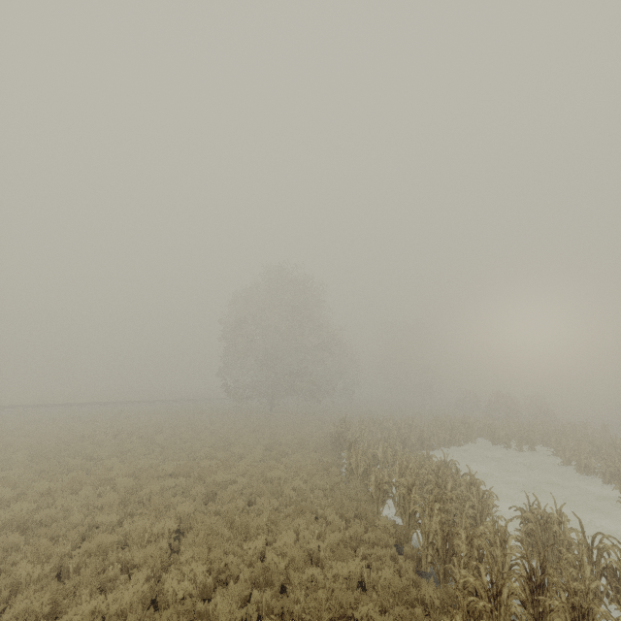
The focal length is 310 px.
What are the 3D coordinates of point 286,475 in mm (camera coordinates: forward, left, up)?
(13539, 1037, -7214)

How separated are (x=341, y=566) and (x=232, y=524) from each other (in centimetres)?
402

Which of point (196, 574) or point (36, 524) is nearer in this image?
point (196, 574)

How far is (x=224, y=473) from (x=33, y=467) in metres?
8.58

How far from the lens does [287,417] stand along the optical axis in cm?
3197

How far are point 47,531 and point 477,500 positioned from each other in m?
12.3

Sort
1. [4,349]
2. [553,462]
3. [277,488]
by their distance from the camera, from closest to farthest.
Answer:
[277,488] < [553,462] < [4,349]

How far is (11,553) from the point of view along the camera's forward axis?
7.59 m

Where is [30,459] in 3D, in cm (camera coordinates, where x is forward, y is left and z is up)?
(1495, 1348, -717)

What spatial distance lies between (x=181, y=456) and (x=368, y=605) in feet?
43.2

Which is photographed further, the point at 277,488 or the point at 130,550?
the point at 277,488

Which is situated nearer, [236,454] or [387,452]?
[387,452]

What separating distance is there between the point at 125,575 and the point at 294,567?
3.72 metres

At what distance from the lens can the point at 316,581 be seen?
711 cm

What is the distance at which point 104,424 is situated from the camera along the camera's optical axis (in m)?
23.4

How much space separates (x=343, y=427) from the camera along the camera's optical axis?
21234mm

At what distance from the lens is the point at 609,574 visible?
6855 mm

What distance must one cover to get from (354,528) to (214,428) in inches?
751

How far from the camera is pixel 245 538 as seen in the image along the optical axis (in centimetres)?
855

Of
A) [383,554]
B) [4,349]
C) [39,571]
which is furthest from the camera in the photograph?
[4,349]

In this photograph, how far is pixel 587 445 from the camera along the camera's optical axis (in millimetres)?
21938

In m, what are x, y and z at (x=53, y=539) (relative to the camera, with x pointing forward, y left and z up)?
(8.41, 6.95, -6.19)
